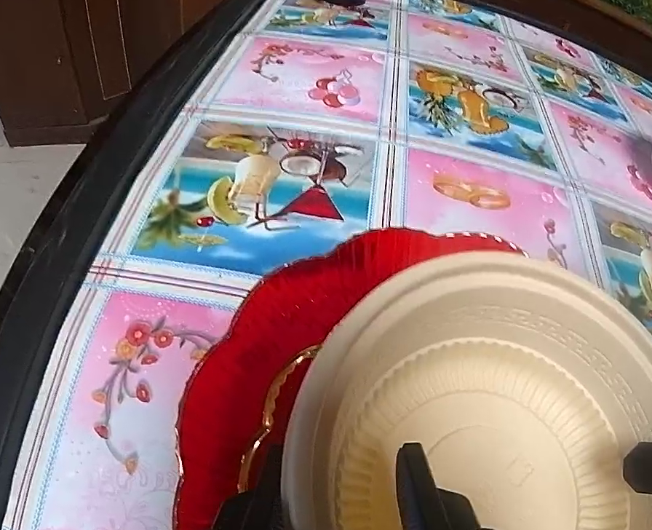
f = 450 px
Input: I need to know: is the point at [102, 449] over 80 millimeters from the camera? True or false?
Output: true
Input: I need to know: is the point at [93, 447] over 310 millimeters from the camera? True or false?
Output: false
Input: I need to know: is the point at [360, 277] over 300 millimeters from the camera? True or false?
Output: false
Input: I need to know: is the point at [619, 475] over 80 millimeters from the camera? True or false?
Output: true
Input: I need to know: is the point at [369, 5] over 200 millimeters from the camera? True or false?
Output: true
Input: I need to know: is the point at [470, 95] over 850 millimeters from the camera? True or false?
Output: false
